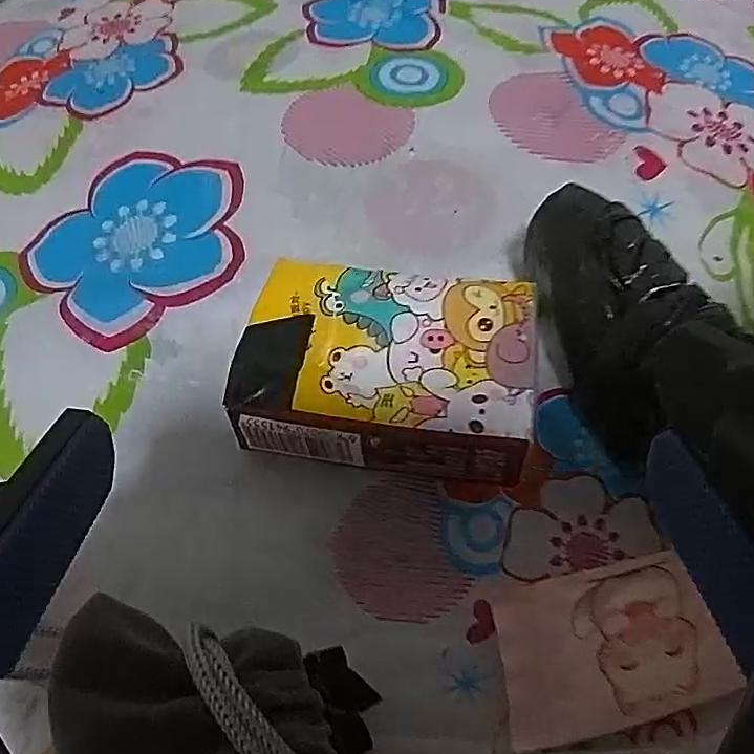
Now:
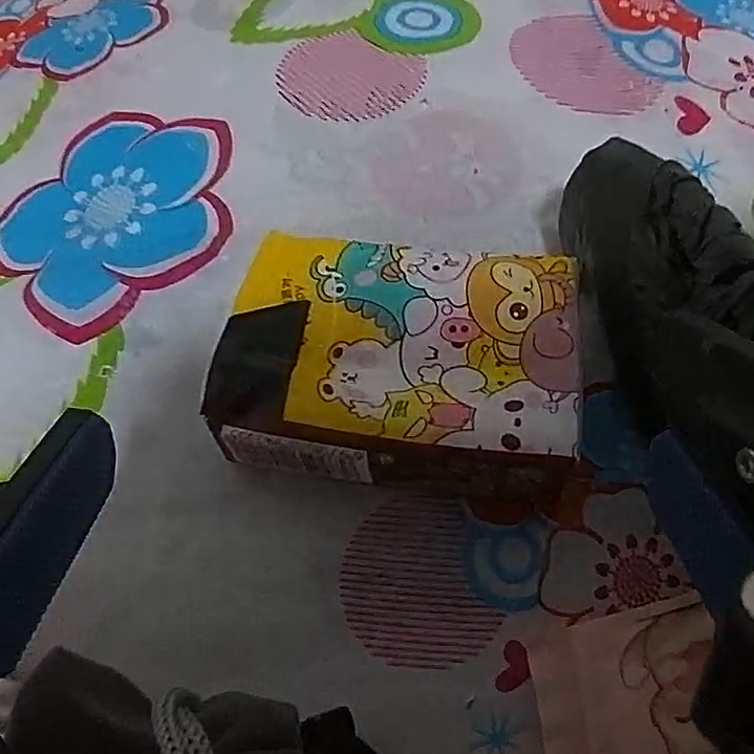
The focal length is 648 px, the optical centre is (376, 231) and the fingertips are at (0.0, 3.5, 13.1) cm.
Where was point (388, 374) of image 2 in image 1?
[377, 373]
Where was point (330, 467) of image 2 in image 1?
[329, 449]
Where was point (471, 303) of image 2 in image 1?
[446, 318]
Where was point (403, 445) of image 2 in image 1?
[389, 429]
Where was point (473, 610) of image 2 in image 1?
[447, 574]
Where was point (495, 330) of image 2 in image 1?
[465, 340]
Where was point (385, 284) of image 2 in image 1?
[376, 302]
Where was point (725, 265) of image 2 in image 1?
[652, 288]
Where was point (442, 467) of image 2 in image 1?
[420, 449]
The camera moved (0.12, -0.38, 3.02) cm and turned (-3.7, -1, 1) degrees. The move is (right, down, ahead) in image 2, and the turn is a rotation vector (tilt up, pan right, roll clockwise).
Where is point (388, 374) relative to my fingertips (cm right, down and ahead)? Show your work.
Match in image 1: (377, 373)
Lens distortion: small
Without the rotation = (377, 373) rotated by (3.7, 1, -1) degrees = (390, 330)
Parallax in y = 330 - 374 = -44 px
Pixels from centre = 330 - 231 = 99 px
Depth = (focal length * move down - pixels from centre * move ahead) / parallax = (648 * (-0.38) - 99 * 3.02) / (-44) = (-246.24 - 298.98) / (-44) = -545.22 / (-44) = 12.4 cm
Right of the camera = (x - centre x) * depth / focal length = (388 - 376) * 12.4 / 648 = 0.2 cm
Down from the camera = (y - centre y) * depth / focal length = (374 - 231) * 12.4 / 648 = 2.7 cm
From the fingertips = (right, down, depth) - fingertips = (0.2, 2.7, 12.4) - (0.0, 3.5, 13.1) = (0.2, -0.8, -0.7) cm
Between the fingers? yes
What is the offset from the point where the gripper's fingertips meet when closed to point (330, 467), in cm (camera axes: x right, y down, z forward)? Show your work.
Match in image 1: (329, 449)
Lens distortion: small
Without the rotation = (329, 449) rotated by (3.7, 1, -1) degrees = (345, 404)
Parallax in y = 404 - 467 = -63 px
Pixels from centre = 404 - 231 = 173 px
Depth = (focal length * move down - pixels from centre * move ahead) / parallax = (648 * (-0.38) - 173 * 3.02) / (-63) = (-246.24 - 522.46) / (-63) = -768.7 / (-63) = 12.2 cm
Right of the camera: about -0.9 cm
Down from the camera: about 4.7 cm
From the fingertips = (right, down, depth) - fingertips = (-0.9, 4.7, 12.2) - (0.0, 3.5, 13.1) = (-0.9, 1.2, -0.9) cm
Between the fingers? yes
